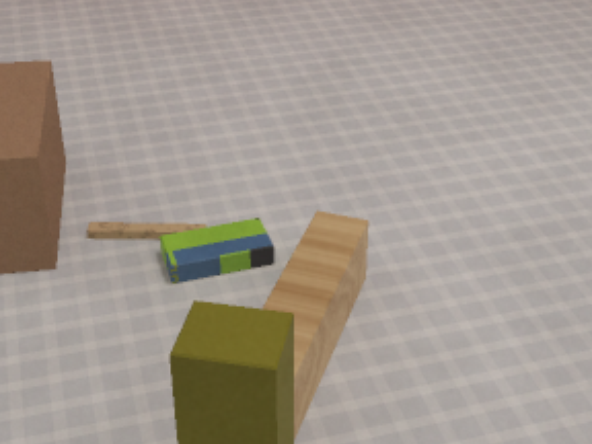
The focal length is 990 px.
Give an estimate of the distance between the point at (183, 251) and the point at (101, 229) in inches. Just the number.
2.2
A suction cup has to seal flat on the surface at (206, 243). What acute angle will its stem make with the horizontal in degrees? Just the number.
90
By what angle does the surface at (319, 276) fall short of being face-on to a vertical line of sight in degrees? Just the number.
0
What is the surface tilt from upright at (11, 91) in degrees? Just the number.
90
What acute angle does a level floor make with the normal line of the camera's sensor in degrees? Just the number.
35
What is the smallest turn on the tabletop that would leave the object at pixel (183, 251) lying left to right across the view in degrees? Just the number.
18
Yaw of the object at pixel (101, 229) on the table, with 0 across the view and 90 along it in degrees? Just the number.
2
